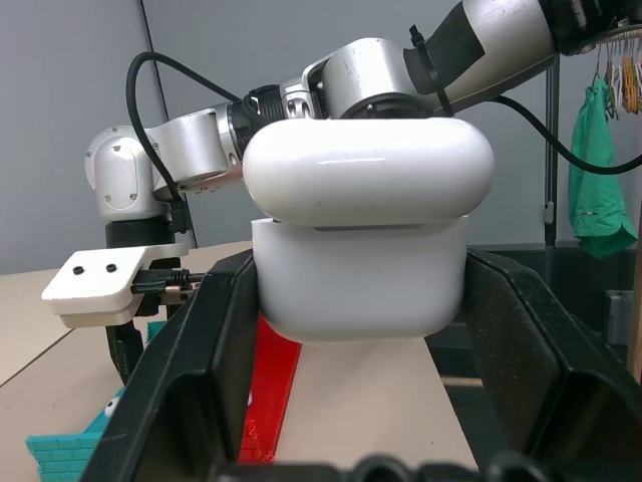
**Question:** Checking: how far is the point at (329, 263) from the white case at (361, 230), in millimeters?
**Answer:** 10 mm

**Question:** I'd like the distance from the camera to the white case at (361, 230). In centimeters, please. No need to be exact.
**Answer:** 8 cm

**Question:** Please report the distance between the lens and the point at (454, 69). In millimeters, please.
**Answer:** 260 mm

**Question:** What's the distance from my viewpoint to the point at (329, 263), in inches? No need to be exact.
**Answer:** 3 in

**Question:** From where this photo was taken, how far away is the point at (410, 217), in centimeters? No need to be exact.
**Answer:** 8 cm

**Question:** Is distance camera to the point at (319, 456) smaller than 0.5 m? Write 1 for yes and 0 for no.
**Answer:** 1

